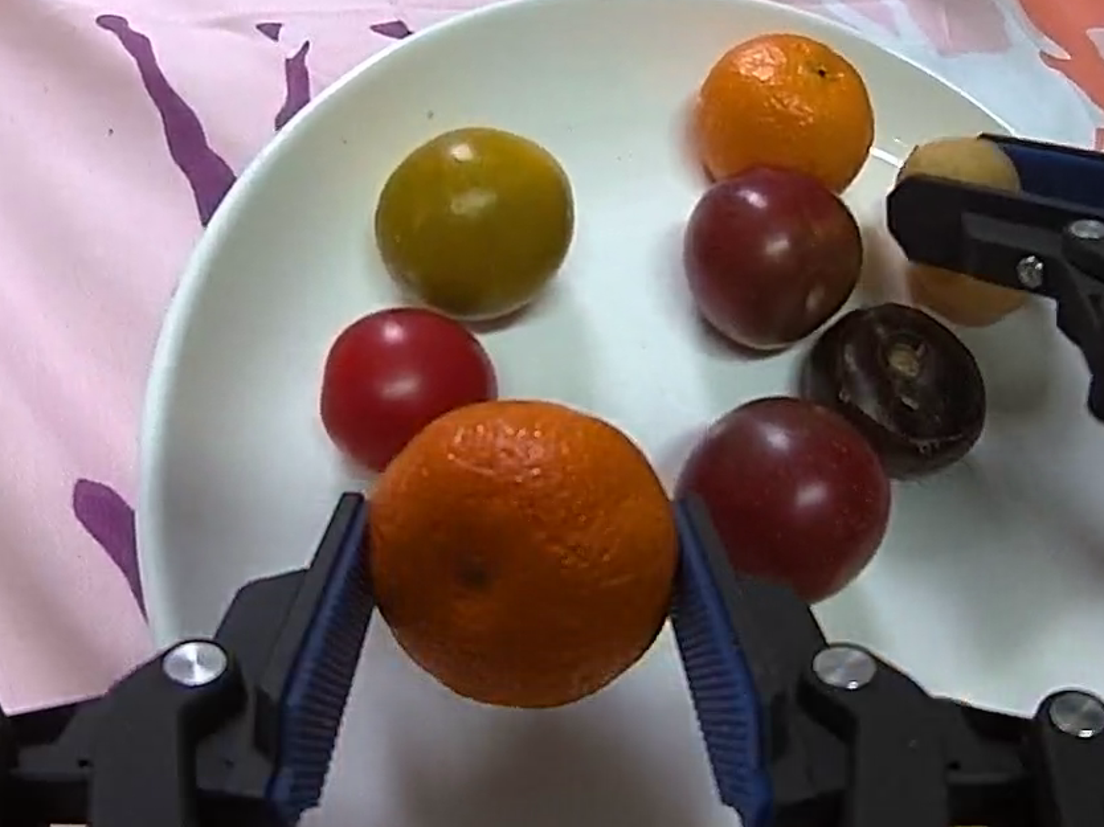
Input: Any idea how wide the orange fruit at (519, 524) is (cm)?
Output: 4.0
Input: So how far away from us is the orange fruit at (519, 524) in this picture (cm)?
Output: 9.7
